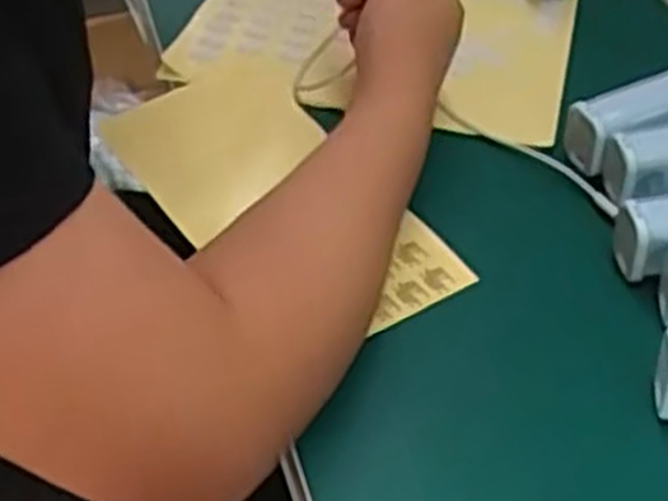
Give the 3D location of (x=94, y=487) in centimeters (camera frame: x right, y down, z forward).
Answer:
(-8.7, 8.6, 37.3)

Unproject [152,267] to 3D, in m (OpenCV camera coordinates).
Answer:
(-0.063, 0.006, 0.356)

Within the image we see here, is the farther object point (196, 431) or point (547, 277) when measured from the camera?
point (547, 277)

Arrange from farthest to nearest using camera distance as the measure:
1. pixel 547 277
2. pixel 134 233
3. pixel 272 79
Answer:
pixel 272 79, pixel 547 277, pixel 134 233

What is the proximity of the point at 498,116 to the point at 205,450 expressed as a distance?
0.349 meters

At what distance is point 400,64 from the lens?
538 mm

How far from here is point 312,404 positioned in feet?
1.355

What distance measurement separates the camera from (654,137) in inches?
21.07

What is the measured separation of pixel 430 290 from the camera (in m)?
0.499

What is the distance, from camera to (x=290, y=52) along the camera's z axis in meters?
0.632

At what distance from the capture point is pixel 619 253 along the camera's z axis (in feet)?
1.666

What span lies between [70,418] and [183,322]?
0.051 meters

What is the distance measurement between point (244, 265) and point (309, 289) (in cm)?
2.7

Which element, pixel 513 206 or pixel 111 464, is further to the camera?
pixel 513 206

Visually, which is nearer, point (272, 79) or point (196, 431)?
point (196, 431)

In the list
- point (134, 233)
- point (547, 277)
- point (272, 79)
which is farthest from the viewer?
point (272, 79)

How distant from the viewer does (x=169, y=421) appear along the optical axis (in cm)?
37.1

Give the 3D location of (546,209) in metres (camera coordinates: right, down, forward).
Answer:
(0.114, -0.022, 0.542)

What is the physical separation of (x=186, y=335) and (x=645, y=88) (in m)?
0.325

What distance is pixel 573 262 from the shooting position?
20.16 inches

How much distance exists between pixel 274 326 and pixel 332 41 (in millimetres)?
306

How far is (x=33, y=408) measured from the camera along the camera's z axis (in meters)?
0.352

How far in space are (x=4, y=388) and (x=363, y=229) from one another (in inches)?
6.33
